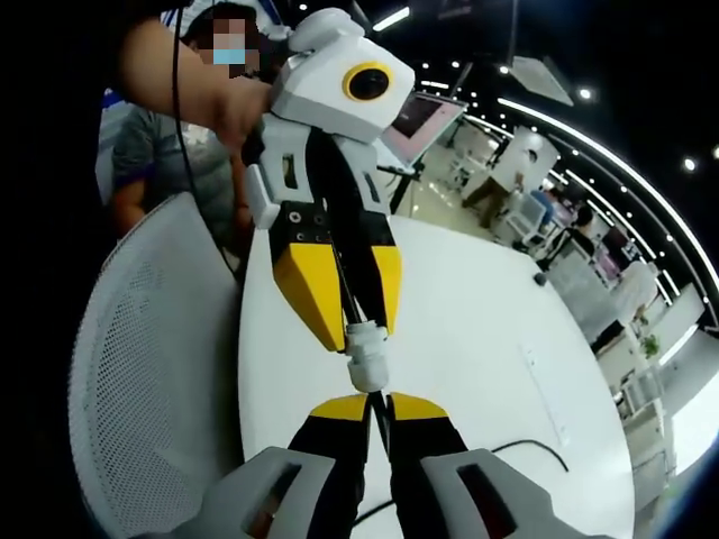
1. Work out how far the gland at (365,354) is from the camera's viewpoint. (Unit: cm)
10.0
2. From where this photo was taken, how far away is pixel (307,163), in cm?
13.2
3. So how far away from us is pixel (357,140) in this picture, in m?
0.147
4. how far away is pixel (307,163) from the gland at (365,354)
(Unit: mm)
116
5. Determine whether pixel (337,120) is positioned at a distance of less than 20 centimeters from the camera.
Yes.
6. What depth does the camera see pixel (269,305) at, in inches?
12.8
